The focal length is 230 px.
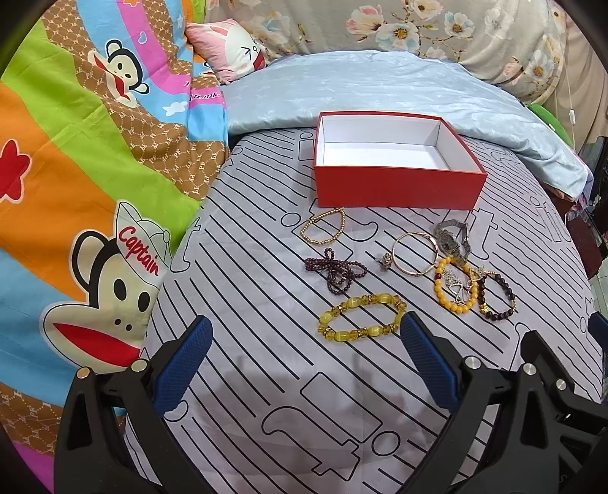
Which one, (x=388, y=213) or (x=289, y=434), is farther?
(x=388, y=213)

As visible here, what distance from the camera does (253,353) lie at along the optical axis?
207mm

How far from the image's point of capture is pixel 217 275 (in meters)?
0.263

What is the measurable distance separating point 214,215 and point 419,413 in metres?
0.349

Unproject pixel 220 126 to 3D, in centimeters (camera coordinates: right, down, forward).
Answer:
(-18.7, -26.8, 44.7)

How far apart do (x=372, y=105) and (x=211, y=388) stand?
575mm

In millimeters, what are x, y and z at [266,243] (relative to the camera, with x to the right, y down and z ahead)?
(-45, -5, 283)

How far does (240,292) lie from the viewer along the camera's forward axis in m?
0.246

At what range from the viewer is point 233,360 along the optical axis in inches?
8.01

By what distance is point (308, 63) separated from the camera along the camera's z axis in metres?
0.780

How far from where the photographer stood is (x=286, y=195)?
1.087ft

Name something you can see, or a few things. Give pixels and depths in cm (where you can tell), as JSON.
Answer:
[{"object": "grey striped bedsheet", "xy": [266, 380], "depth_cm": 19.0}, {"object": "yellow-green bead bracelet", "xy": [360, 317]}, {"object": "red box", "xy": [398, 189], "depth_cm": 26.8}]

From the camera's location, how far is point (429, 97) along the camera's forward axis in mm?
473

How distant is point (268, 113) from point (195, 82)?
0.374 m

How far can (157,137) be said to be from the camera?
1.162 feet

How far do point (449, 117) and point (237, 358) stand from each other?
592 millimetres

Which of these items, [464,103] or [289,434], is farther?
[464,103]

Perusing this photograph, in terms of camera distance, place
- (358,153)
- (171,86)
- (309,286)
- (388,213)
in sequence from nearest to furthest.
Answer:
(309,286)
(388,213)
(358,153)
(171,86)
